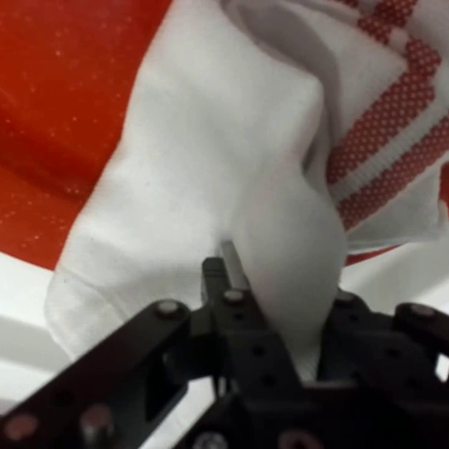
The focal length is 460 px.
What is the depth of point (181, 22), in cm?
13.7
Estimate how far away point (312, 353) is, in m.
0.125
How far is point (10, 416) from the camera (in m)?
0.083
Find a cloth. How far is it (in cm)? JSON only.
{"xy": [302, 111], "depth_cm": 13.3}
